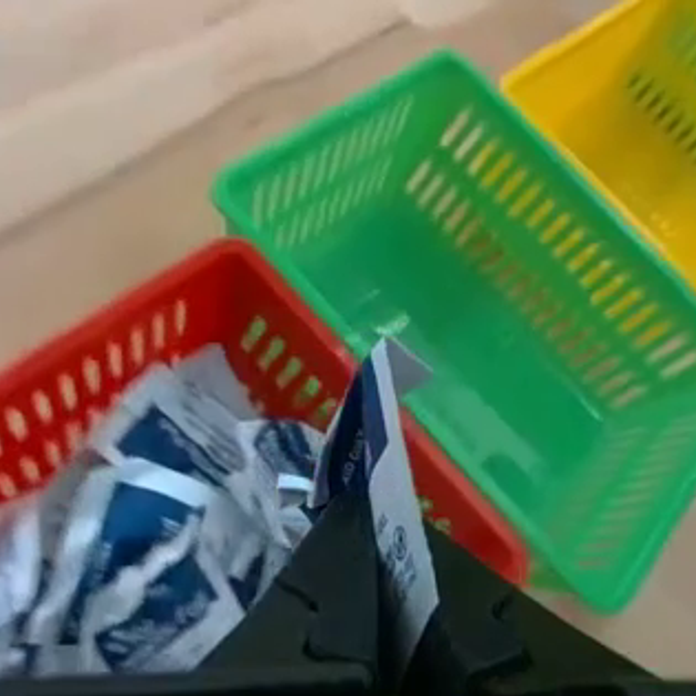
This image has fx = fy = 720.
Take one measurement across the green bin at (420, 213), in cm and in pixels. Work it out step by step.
Real size ≈ 15.1 cm
Opposite edges: (332, 111), (683, 512)
Apparent size = √((683 − 332)² + (512 − 111)²) = 533 px
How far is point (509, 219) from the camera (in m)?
0.25
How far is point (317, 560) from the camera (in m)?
0.08
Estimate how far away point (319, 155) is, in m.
0.21
